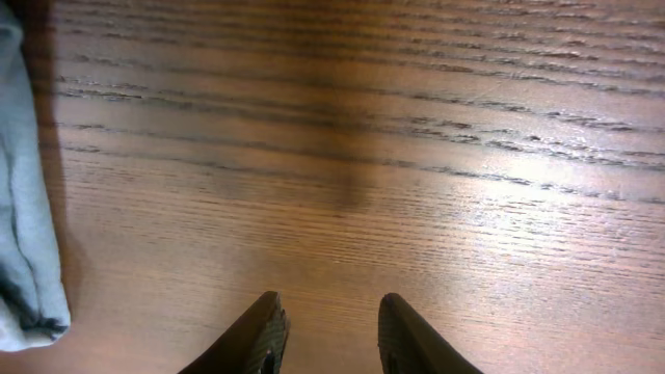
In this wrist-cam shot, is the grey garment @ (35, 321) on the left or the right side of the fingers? left
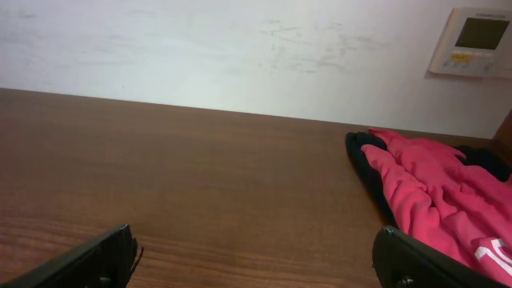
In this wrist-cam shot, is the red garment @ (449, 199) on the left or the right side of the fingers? right
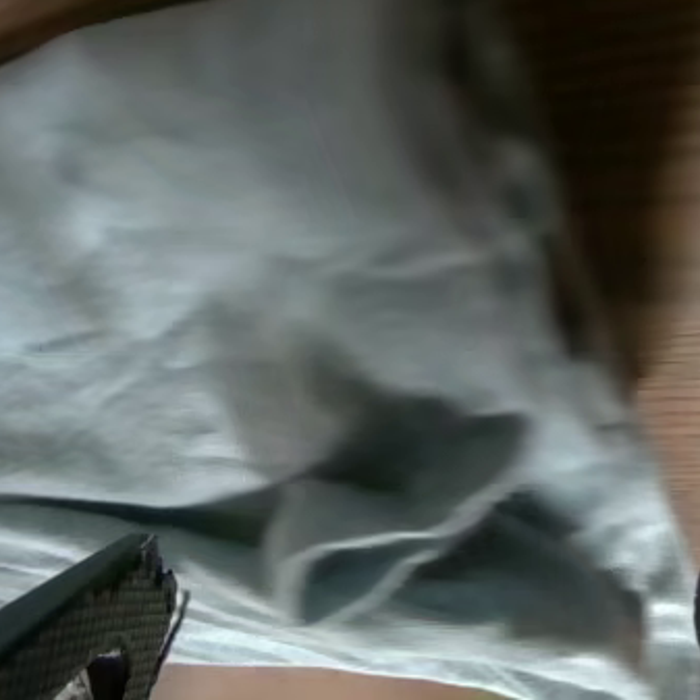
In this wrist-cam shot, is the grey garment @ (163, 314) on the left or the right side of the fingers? left
